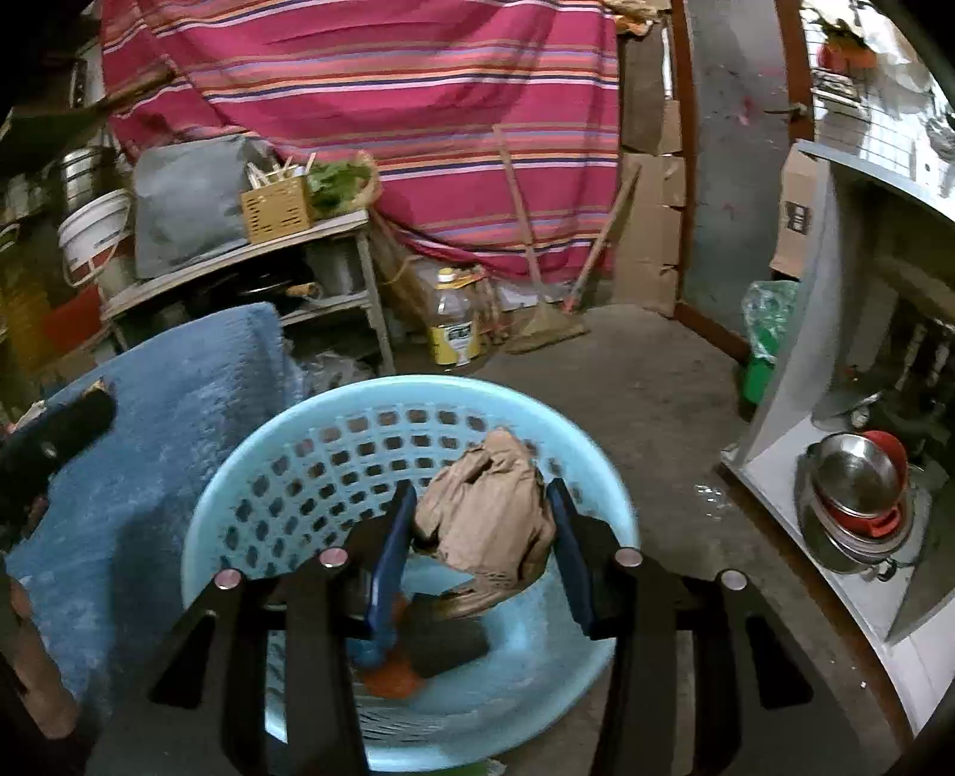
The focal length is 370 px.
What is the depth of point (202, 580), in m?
0.139
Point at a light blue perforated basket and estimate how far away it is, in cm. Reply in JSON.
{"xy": [323, 467], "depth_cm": 27.0}
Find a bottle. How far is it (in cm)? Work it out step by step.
Position in the image: (455, 343)
Opposite edges: (439, 270), (460, 366)
Size in the image = sqrt((460 - 439)^2 + (366 - 270)^2) = 98 px
Real size: about 30.2 cm
Distance = focal length * real size / size in the image = 370 * 30.2 / 98 = 114.0 cm
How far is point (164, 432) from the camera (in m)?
0.232
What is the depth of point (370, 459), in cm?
28.9
